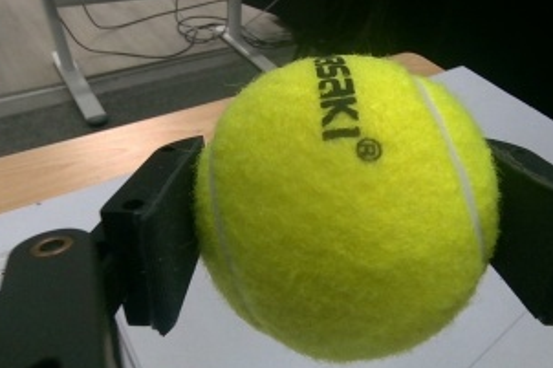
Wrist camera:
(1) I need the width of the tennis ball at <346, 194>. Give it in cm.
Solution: approx. 6.6cm
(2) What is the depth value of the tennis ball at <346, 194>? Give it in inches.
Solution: approx. 2.9in
